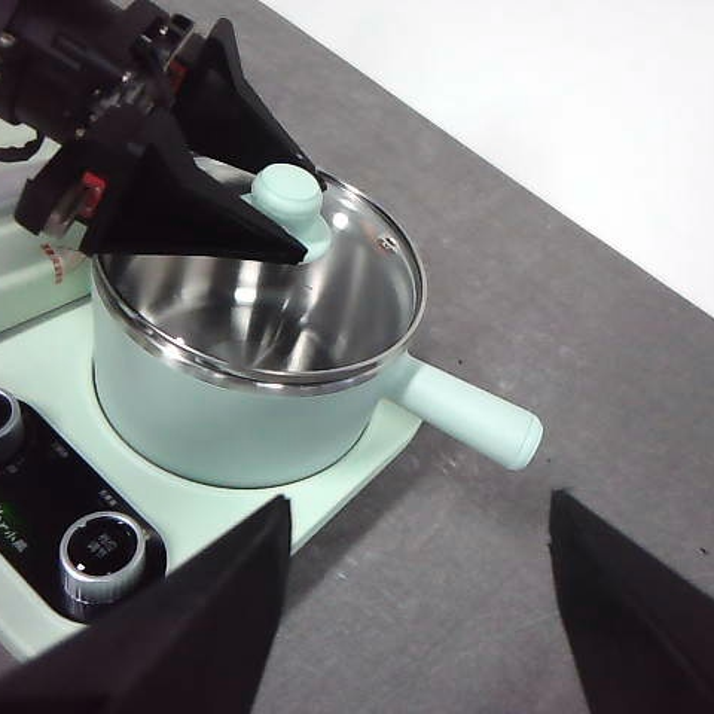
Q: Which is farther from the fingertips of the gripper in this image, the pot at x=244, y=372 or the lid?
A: lid
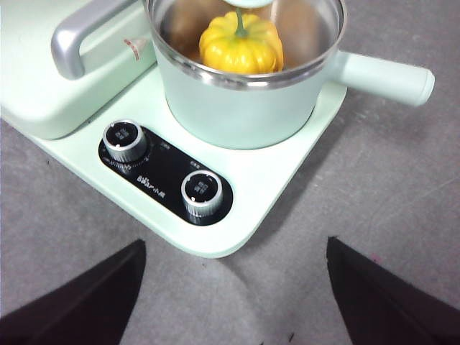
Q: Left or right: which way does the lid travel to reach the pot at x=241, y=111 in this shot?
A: right
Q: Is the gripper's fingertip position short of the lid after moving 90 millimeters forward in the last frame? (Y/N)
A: Y
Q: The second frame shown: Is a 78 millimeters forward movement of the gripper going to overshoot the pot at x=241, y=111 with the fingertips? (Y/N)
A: N
